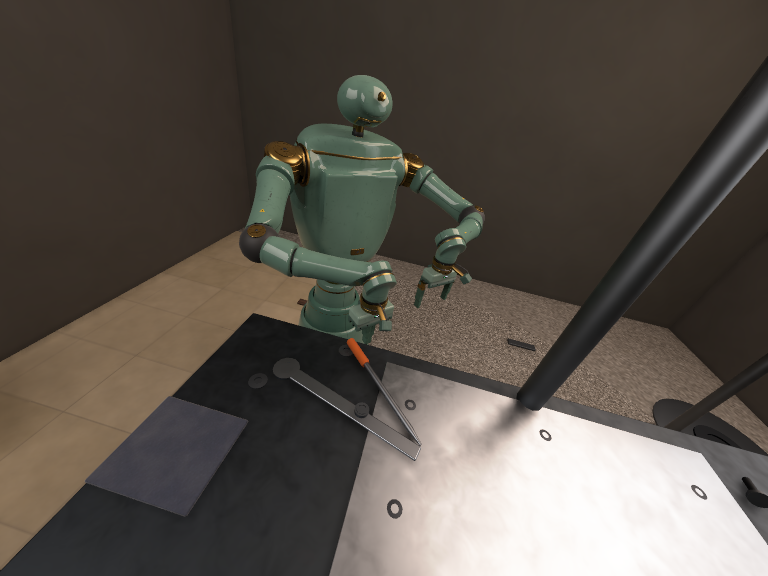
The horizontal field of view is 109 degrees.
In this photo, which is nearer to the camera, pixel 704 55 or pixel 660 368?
pixel 704 55

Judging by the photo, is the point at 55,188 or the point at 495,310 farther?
the point at 495,310

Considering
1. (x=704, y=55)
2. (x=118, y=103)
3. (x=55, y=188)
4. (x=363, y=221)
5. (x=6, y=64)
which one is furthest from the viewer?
(x=704, y=55)

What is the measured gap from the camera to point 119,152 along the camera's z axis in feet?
5.58

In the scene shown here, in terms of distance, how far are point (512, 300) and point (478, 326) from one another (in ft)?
2.31

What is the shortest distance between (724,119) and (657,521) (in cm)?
78.5

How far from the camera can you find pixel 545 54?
1980 millimetres

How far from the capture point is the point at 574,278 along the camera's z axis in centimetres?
280.6

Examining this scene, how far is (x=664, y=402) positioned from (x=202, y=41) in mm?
4293

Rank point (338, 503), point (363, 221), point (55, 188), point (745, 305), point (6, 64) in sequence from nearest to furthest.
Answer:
point (338, 503) < point (363, 221) < point (6, 64) < point (55, 188) < point (745, 305)

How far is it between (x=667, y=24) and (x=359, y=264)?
278.6 centimetres

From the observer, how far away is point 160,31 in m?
1.75

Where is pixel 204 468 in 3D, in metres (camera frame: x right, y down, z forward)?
(-0.348, 0.350, 0.533)

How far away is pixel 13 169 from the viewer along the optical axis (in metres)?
1.29

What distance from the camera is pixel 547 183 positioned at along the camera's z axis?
240.6 cm

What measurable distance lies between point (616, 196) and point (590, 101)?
812mm

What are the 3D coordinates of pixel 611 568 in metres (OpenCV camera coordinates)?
(0.426, 0.526, 0.515)

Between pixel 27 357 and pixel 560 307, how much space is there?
3.99 meters

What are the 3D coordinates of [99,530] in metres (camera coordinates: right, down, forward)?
(-0.463, 0.395, 0.448)

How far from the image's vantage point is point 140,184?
73.78 inches

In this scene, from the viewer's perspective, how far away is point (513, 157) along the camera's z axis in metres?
2.35

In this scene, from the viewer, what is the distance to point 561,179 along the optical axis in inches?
93.29

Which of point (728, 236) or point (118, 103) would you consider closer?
point (118, 103)
